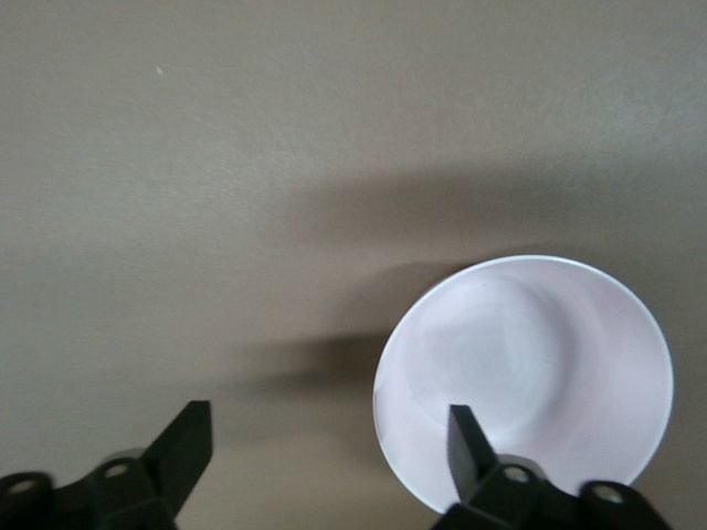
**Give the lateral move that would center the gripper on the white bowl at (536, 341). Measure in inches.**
Right 3.9 inches.

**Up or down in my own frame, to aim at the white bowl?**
Up.

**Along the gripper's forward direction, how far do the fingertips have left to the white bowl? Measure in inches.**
1.9 inches.

